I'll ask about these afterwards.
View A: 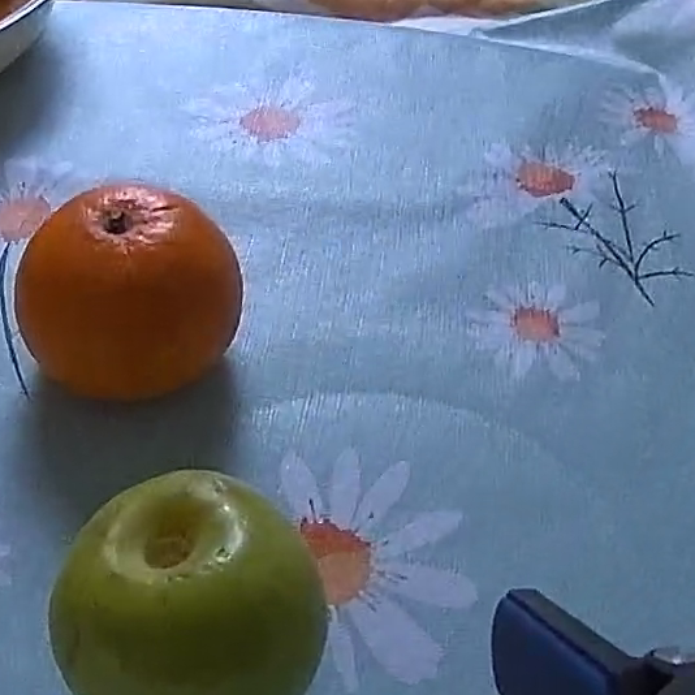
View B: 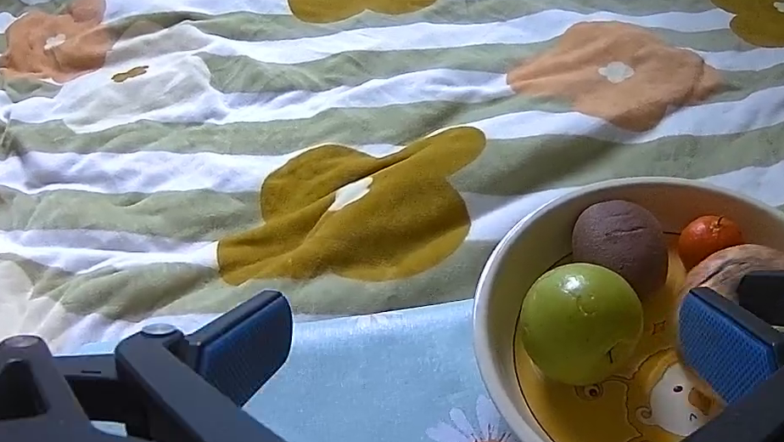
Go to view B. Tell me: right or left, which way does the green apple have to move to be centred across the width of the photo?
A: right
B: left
B
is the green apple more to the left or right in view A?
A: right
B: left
B
